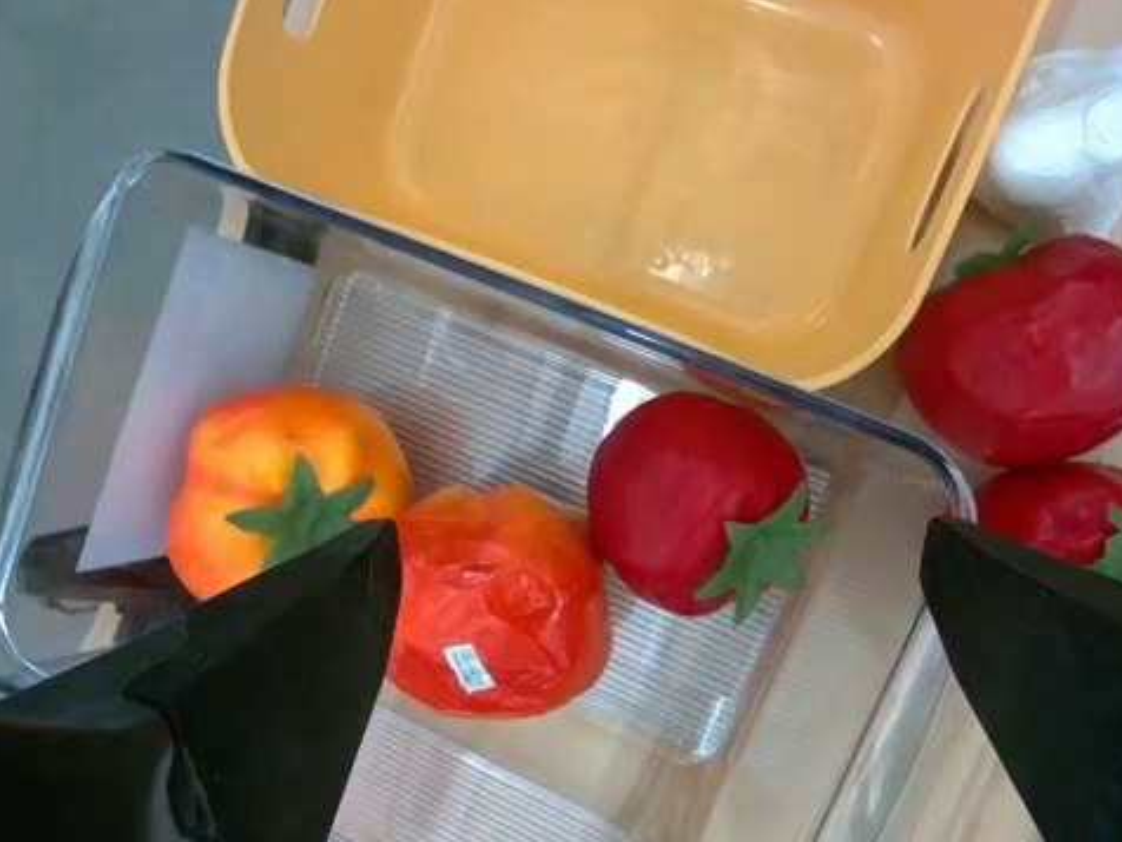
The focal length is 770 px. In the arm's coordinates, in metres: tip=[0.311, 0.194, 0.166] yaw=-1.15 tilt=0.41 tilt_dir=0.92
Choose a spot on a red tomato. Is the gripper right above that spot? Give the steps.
Red tomato: pixel (698, 503)
Where the gripper would land: (706, 498)
Gap right in the image ~ -0.002 m
Gap up in the image ~ -0.001 m
Image right, in the arm's axes = (cos(yaw), sin(yaw)) = (cos(-1.15), sin(-1.15)) = (0.408, -0.913)
Image up, in the arm's axes = (-sin(yaw), cos(yaw)) = (0.913, 0.408)
Move = gap right * image right + gap up * image up = -0.002 * (0.408, -0.913) + (-0.001) * (0.913, 0.408) = (-0.002, 0.001) m
Target = tip + move = (0.311, 0.194) + (-0.002, 0.001) = (0.309, 0.195) m
Length of the move = sqrt((-0.002)**2 + 0.001**2) = 0.002 m
Lined up (within 0.02 m)? 0.002 < 0.02, so yes
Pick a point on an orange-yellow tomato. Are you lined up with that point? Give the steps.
Orange-yellow tomato: pixel (265, 475)
Where the gripper would land: (706, 498)
Gap right in the image ~ -0.131 m
Gap up in the image ~ 0.005 m
Image right, in the arm's axes = (cos(yaw), sin(yaw)) = (cos(-1.15), sin(-1.15)) = (0.408, -0.913)
Image up, in the arm's axes = (-sin(yaw), cos(yaw)) = (0.913, 0.408)
Move = gap right * image right + gap up * image up = -0.131 * (0.408, -0.913) + 0.005 * (0.913, 0.408) = (-0.049, 0.122) m
Target = tip + move = (0.311, 0.194) + (-0.049, 0.122) = (0.262, 0.316) m
Length of the move = sqrt((-0.049)**2 + 0.122**2) = 0.131 m
Lined up (within 0.02 m)? 0.131 >= 0.02, so no
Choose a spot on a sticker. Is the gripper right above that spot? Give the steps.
Sticker: pixel (470, 668)
Where the gripper would land: (706, 498)
Gap right in the image ~ -0.069 m
Gap up in the image ~ -0.052 m
Image right, in the arm's axes = (cos(yaw), sin(yaw)) = (cos(-1.15), sin(-1.15)) = (0.408, -0.913)
Image up, in the arm's axes = (-sin(yaw), cos(yaw)) = (0.913, 0.408)
Move = gap right * image right + gap up * image up = -0.069 * (0.408, -0.913) + (-0.052) * (0.913, 0.408) = (-0.076, 0.042) m
Target = tip + move = (0.311, 0.194) + (-0.076, 0.042) = (0.235, 0.236) m
Length of the move = sqrt((-0.076)**2 + 0.042**2) = 0.087 m
Lined up (within 0.02 m)? 0.087 >= 0.02, so no
